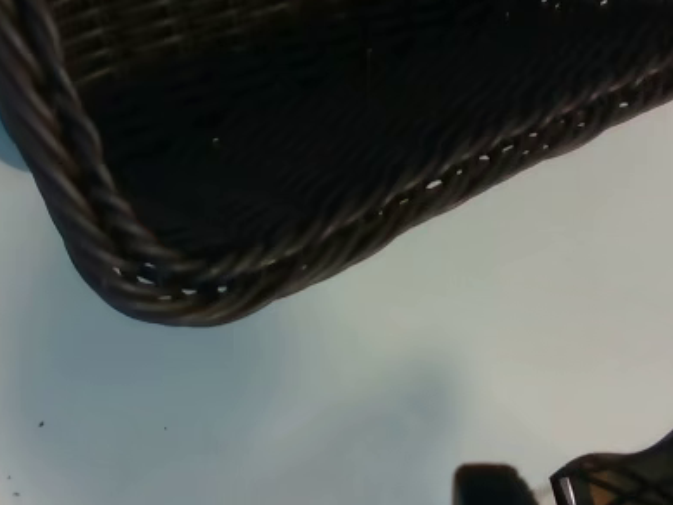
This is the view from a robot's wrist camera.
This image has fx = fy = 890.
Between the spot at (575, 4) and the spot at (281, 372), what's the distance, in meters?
Looks like 0.17 meters.
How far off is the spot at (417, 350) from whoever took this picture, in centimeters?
I'd estimate 36 centimeters.
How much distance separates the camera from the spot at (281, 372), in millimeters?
Depth: 319 millimeters.
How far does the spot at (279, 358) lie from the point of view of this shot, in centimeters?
About 32 centimeters.
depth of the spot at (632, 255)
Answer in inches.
I'd say 17 inches.
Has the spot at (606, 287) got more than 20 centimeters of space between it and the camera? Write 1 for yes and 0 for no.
1
